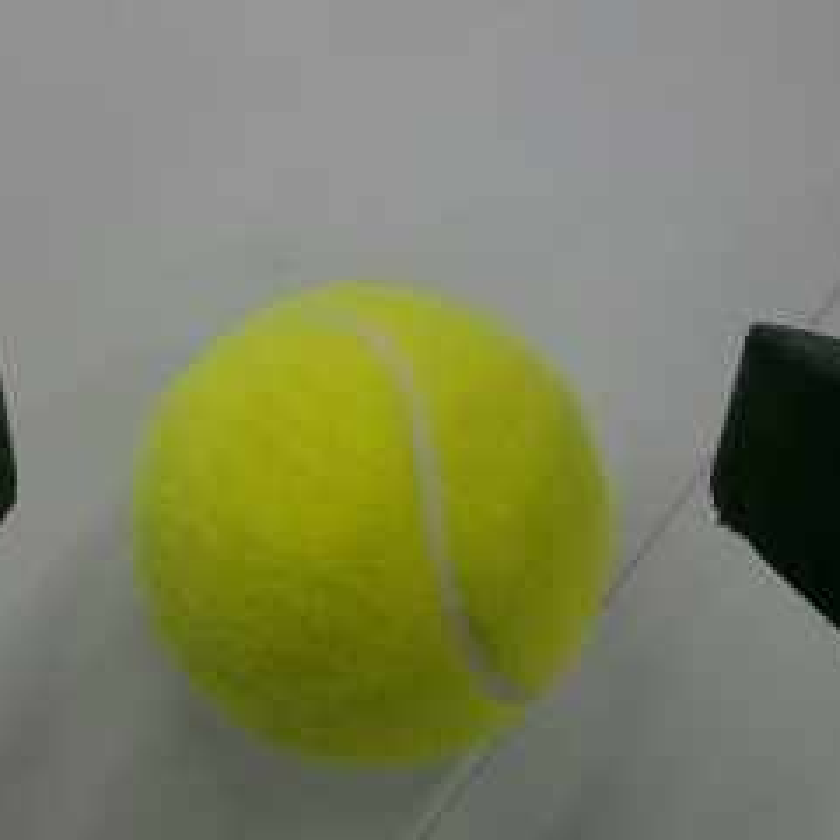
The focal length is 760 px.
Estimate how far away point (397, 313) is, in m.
0.093
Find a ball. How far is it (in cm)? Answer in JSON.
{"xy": [376, 526], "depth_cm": 8.1}
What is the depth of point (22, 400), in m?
0.142
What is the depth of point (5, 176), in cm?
15.2
